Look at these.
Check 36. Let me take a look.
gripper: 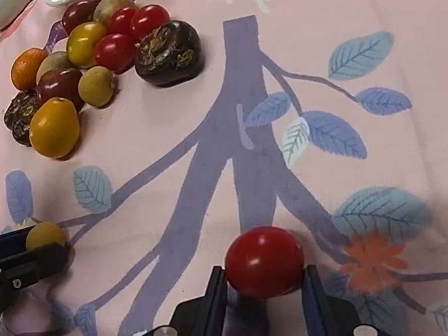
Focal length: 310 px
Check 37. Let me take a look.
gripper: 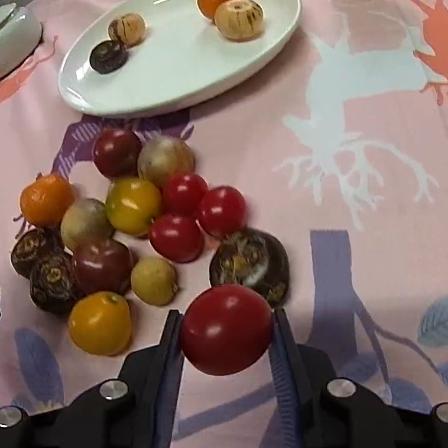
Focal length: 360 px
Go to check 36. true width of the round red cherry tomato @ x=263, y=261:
0.031 m
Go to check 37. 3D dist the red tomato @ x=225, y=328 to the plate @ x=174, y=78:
0.275 m
